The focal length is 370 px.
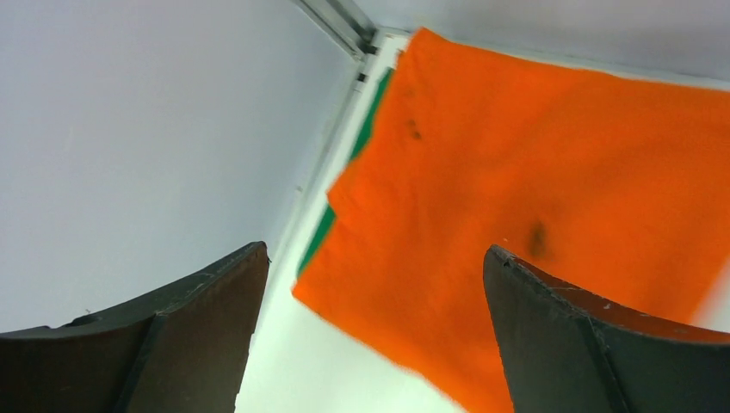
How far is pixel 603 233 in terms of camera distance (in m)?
0.20

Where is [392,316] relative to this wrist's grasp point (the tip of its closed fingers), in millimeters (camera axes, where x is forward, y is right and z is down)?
(104, 14, 55)

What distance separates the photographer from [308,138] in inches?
15.52

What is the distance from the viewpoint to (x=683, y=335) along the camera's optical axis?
0.06m

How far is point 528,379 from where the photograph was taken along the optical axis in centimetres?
10.5

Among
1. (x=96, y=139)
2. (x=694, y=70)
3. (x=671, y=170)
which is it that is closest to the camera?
(x=671, y=170)

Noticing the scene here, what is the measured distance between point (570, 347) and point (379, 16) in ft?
1.09

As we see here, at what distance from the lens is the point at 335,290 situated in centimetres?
27.6

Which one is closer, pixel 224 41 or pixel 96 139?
pixel 96 139

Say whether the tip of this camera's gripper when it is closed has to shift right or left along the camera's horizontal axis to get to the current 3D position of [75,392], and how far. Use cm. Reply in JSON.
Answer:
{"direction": "left", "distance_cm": 4.7}

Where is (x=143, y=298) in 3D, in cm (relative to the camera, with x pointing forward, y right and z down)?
(9.2, -5.7, 2.3)

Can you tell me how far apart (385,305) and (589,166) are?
0.507ft

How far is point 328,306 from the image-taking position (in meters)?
0.28

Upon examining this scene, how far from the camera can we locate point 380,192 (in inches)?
11.03

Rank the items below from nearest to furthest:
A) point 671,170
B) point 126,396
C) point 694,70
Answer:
1. point 126,396
2. point 671,170
3. point 694,70

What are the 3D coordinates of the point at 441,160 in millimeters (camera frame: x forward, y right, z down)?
(266, 50, -33)

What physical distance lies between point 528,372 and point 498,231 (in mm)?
139

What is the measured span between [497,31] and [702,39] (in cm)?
12.3

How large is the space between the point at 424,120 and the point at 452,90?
0.03 meters

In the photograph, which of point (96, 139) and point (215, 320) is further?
point (96, 139)

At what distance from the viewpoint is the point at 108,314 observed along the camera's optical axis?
81mm

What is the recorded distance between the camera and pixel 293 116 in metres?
0.37

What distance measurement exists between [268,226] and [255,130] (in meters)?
0.11

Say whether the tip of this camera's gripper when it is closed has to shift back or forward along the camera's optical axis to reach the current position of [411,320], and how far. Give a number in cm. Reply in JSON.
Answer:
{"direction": "forward", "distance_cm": 9.8}

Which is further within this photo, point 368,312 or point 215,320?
point 368,312

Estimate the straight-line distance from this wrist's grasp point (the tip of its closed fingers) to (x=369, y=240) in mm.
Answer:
127

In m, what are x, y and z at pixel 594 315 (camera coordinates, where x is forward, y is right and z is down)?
(0.078, 0.047, 0.023)
